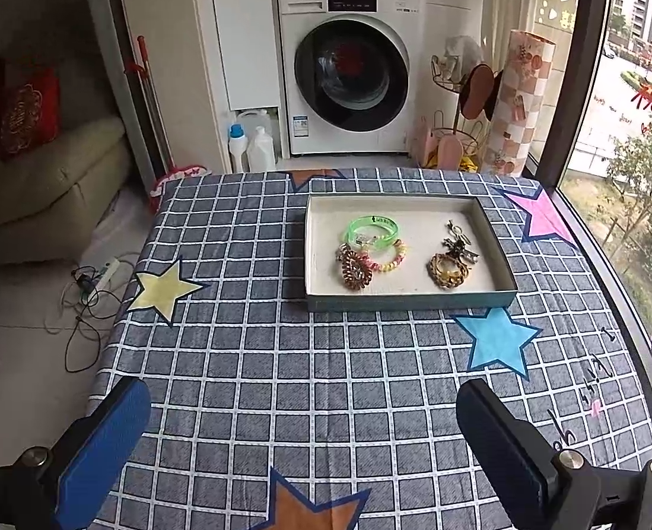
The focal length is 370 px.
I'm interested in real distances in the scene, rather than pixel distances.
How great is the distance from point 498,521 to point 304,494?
0.21 m

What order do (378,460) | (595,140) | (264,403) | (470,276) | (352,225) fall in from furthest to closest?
(595,140) > (352,225) > (470,276) > (264,403) > (378,460)

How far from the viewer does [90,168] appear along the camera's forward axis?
1051 millimetres

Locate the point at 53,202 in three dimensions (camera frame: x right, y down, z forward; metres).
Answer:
(-0.898, -0.215, 0.956)

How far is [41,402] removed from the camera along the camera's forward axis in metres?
0.86

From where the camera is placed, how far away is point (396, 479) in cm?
32.2

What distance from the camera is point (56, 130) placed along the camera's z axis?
1190 mm

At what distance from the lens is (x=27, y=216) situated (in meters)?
0.97

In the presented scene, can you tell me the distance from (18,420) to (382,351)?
1210 millimetres

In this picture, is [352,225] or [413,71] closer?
[352,225]

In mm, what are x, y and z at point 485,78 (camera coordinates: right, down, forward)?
(607, -696, 1154)

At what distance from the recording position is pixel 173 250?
548 mm

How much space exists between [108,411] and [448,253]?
1.637 feet

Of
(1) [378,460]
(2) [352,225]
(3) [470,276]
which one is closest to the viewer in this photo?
(1) [378,460]

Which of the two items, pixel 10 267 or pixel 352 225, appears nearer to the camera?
pixel 352 225

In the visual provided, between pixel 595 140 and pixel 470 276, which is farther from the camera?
pixel 595 140

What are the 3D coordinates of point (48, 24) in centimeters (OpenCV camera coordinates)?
(-127.7, -116.3, 106.4)

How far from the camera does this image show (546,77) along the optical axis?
37.42 inches

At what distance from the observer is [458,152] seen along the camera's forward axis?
144.5cm

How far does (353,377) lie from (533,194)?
535mm

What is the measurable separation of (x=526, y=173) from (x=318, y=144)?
97.0 cm

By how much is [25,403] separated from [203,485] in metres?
1.05

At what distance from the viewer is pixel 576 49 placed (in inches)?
35.41
